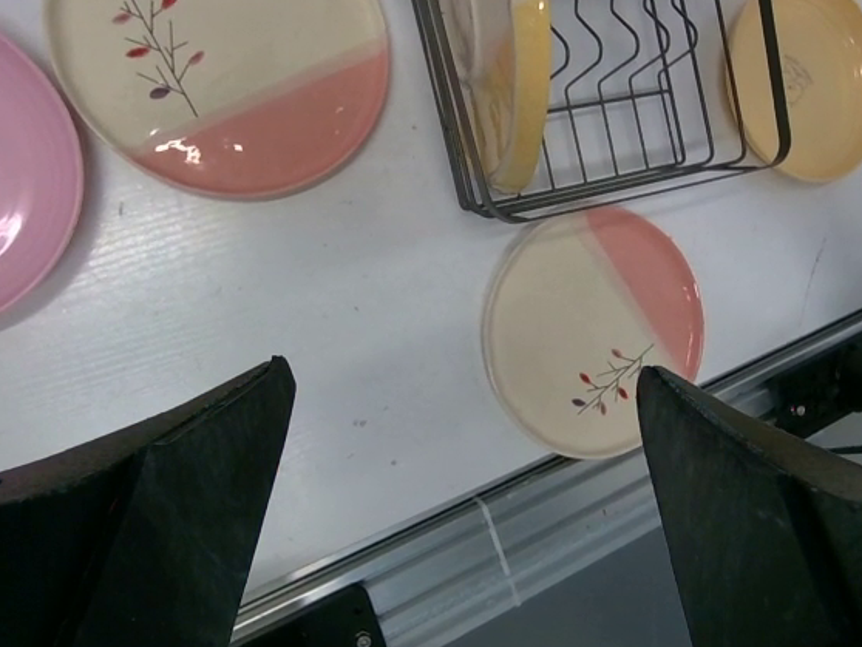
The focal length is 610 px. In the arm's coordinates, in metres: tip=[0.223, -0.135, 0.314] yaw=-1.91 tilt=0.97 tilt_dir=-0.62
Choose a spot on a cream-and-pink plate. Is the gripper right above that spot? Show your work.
Cream-and-pink plate: pixel (223, 53)
Going straight down, the gripper lands at: (319, 338)
Gap right in the image ≈ -0.069 m
Gap up in the image ≈ 0.192 m
Image right, in the arm's axes = (cos(yaw), sin(yaw)) = (cos(-1.91), sin(-1.91)) = (-0.333, -0.943)
Image up, in the arm's axes = (-sin(yaw), cos(yaw)) = (0.943, -0.333)
Move = gap right × image right + gap up × image up = -0.069 × (-0.333, -0.943) + 0.192 × (0.943, -0.333) = (0.204, 0.001) m
New position = tip + move = (0.223, -0.135) + (0.204, 0.001) = (0.427, -0.134) m
Distance to move = √(0.204² + 0.001²) = 0.204 m
Lined up (within 0.02 m)? 0.204 ≥ 0.02, so no
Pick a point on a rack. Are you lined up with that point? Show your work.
Rack: pixel (641, 122)
Going straight down, the gripper lands at: (319, 338)
Gap right in the image ≈ 0.267 m
Gap up in the image ≈ 0.189 m
Image right, in the arm's axes = (cos(yaw), sin(yaw)) = (cos(-1.91), sin(-1.91)) = (-0.333, -0.943)
Image up, in the arm's axes = (-sin(yaw), cos(yaw)) = (0.943, -0.333)
Move = gap right × image right + gap up × image up = 0.267 × (-0.333, -0.943) + 0.189 × (0.943, -0.333) = (0.089, -0.315) m
New position = tip + move = (0.223, -0.135) + (0.089, -0.315) = (0.312, -0.450) m
Distance to move = √(0.089² + (-0.315)²) = 0.327 m
Lined up (within 0.02 m)? 0.327 ≥ 0.02, so no
